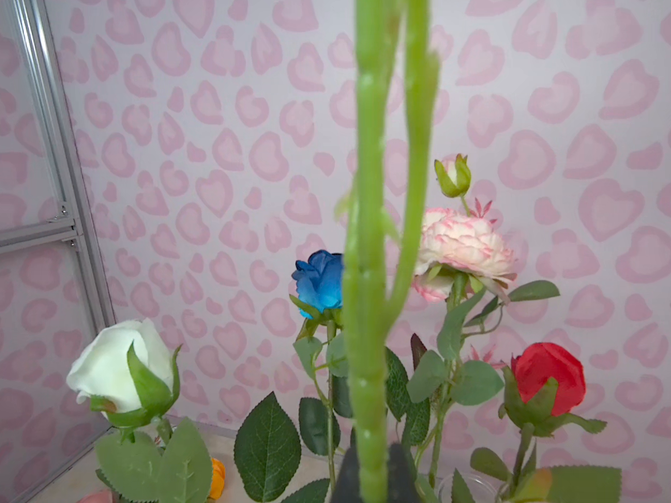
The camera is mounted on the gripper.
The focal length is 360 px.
Query: camera to the point at x=337, y=107 distance pls
Measure in centimeters. Tell me briefly.
Result: Close to 54.2 centimetres.
Query: Give me the depth of the point at x=554, y=128. Measure in centimeters. Tell me briefly.
Result: It's about 44.2 centimetres away.
Query: For this image, determine the depth of the point at x=189, y=291. Measure in centimeters. Tell me briefly.
Result: Depth: 72.4 centimetres.
Query: Range to the point at x=178, y=52 (centimeters)? Tell me briefly.
Result: Maybe 61.1 centimetres.
Query: Estimate depth: the point at x=313, y=117. Measure in centimeters. Tell me briefly.
Result: Roughly 55.8 centimetres from the viewpoint.
